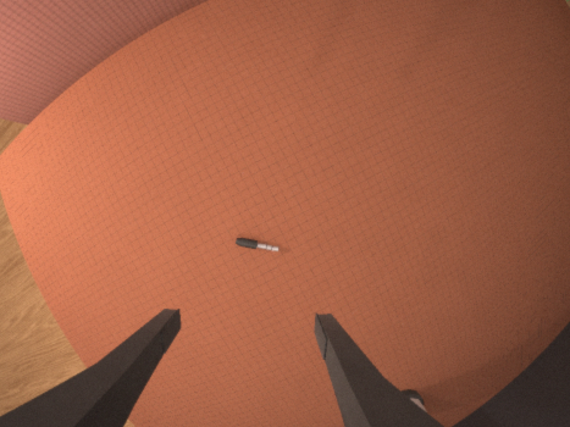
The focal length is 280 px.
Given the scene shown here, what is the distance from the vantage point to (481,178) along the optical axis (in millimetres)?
397

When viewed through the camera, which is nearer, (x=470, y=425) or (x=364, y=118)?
(x=364, y=118)

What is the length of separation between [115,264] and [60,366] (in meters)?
1.692

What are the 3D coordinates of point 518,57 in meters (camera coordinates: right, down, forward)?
(0.488, -0.323, 0.387)

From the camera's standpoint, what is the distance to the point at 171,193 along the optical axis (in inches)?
14.48

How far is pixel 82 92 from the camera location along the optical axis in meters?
0.344

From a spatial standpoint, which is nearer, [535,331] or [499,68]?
[499,68]

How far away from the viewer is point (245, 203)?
14.79 inches

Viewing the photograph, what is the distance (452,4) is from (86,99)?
668 millimetres

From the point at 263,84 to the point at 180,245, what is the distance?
0.252 m

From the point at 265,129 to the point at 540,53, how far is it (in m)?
0.669

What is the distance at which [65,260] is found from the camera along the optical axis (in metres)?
0.363

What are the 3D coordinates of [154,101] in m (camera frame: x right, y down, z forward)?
(-0.185, -0.161, 0.355)

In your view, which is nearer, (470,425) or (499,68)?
(499,68)

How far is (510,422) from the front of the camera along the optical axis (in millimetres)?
352

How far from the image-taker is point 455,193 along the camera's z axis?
1.297 ft

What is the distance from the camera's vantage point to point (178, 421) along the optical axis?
1.305 feet

